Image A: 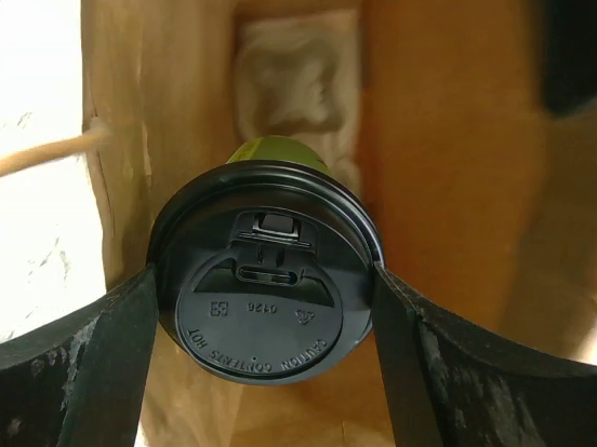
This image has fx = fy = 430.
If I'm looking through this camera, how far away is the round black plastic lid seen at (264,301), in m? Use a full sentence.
The distance from the camera to the round black plastic lid seen at (264,301) is 0.138 m.
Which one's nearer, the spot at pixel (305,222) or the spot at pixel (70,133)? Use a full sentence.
Of the spot at pixel (305,222) and the spot at pixel (70,133), the one in front from the camera's view is the spot at pixel (305,222).
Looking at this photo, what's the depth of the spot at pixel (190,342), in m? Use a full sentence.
In camera coordinates, the spot at pixel (190,342) has a depth of 0.141 m.
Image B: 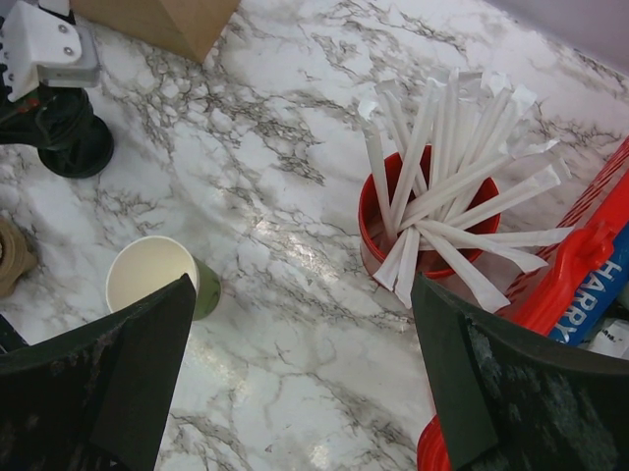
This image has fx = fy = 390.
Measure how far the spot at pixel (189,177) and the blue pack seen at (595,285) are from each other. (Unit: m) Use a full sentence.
The actual distance between the spot at pixel (189,177) and the blue pack seen at (595,285) is close to 0.437 m.
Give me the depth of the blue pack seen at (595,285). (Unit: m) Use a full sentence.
The blue pack seen at (595,285) is at a depth of 0.236 m.
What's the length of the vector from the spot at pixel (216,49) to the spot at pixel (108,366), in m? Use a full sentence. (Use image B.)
The straight-line distance between the spot at pixel (216,49) and the spot at pixel (108,366) is 0.540 m.
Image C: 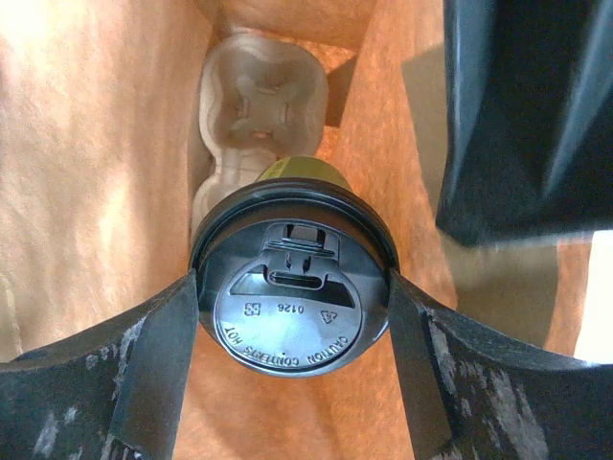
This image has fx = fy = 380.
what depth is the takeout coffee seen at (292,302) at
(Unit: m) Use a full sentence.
The depth of the takeout coffee seen at (292,302) is 0.135 m.
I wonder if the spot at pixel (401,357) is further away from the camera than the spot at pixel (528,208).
yes
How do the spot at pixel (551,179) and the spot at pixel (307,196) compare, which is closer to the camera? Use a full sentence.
In the depth comparison of the spot at pixel (551,179) and the spot at pixel (307,196), the closer one is the spot at pixel (551,179).
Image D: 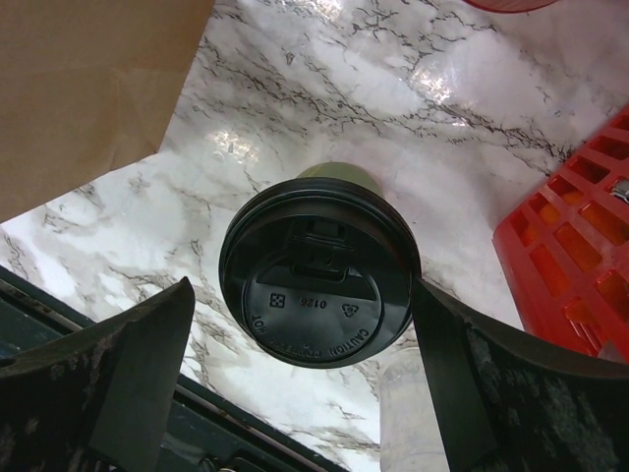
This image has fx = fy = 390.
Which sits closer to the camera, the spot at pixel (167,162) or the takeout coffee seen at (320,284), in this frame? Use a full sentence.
Looking at the spot at pixel (167,162) and the takeout coffee seen at (320,284), what sits nearer the lens is the takeout coffee seen at (320,284).
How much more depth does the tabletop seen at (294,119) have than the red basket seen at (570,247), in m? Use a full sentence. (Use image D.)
Taking the red basket seen at (570,247) as the reference, the tabletop seen at (294,119) is farther away by 0.077 m.
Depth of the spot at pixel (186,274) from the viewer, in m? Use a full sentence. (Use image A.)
The spot at pixel (186,274) lies at roughly 0.133 m from the camera.
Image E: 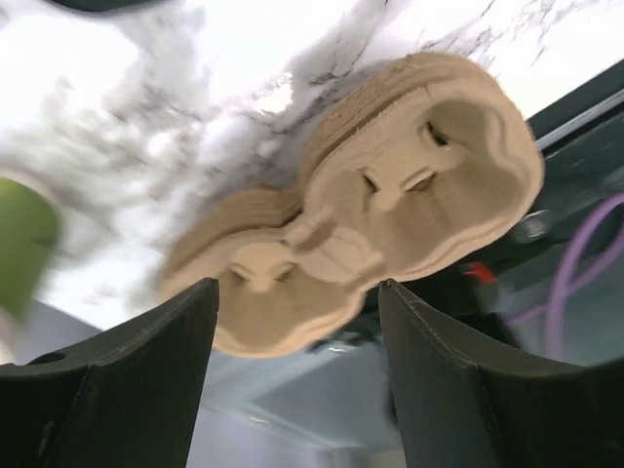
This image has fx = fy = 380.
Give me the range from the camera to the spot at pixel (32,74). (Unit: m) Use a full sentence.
The spot at pixel (32,74) lies at roughly 0.199 m from the camera.
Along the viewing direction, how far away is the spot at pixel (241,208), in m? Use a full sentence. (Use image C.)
Along the camera's viewing axis, the spot at pixel (241,208) is 0.137 m out.
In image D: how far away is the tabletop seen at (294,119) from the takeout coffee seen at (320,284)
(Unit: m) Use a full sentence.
The 3D distance between the takeout coffee seen at (320,284) and the tabletop seen at (294,119) comes to 0.133 m.
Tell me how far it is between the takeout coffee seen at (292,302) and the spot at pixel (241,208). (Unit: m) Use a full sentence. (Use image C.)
Going straight from the takeout coffee seen at (292,302) to the spot at pixel (241,208) covers 0.039 m.
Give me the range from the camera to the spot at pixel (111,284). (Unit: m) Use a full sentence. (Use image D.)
The distance from the camera to the spot at pixel (111,284) is 0.320 m.
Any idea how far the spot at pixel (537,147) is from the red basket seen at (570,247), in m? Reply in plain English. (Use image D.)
Straight-line distance, the spot at pixel (537,147) to the red basket seen at (570,247): 0.092 m.
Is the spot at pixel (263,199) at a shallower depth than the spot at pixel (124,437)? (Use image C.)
no
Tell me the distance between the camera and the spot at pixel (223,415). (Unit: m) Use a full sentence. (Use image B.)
From where the picture was taken, the spot at pixel (223,415) is about 0.422 m away.
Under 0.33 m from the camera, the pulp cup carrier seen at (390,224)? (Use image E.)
yes
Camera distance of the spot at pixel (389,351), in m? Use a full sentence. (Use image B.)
The image puts the spot at pixel (389,351) at a depth of 0.418 m.
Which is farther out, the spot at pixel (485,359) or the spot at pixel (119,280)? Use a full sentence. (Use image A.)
Of the spot at pixel (485,359) and the spot at pixel (119,280), the one sitting further away is the spot at pixel (119,280).
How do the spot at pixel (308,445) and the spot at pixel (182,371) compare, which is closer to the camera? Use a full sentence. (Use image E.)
When the spot at pixel (308,445) and the spot at pixel (182,371) are compared by distance to the camera, the closer is the spot at pixel (182,371).
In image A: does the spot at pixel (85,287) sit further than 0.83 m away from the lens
no
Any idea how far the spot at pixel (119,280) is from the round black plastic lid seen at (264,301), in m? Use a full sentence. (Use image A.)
The spot at pixel (119,280) and the round black plastic lid seen at (264,301) are 0.048 m apart.
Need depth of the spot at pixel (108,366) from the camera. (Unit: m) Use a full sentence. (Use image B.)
The image puts the spot at pixel (108,366) at a depth of 0.089 m.
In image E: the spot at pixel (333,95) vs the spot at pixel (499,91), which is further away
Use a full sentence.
Between the spot at pixel (333,95) and the spot at pixel (499,91), the one lying at greater depth is the spot at pixel (333,95).
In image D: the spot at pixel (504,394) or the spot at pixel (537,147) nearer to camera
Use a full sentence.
Checking the spot at pixel (504,394) against the spot at pixel (537,147), the one with less depth is the spot at pixel (504,394).
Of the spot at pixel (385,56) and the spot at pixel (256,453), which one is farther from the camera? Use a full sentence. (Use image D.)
Given the spot at pixel (256,453) and the spot at pixel (385,56), the farther one from the lens is the spot at pixel (256,453).
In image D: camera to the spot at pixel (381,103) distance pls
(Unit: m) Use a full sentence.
The camera depth at the spot at pixel (381,103) is 0.239 m.
